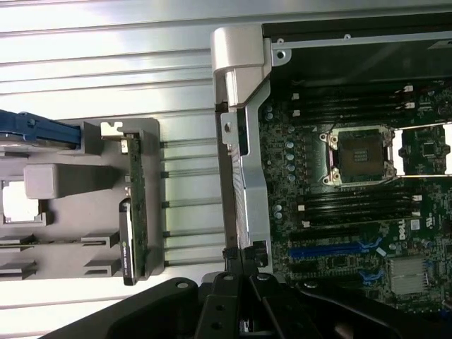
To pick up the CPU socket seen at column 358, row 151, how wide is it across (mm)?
84
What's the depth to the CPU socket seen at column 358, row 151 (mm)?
352
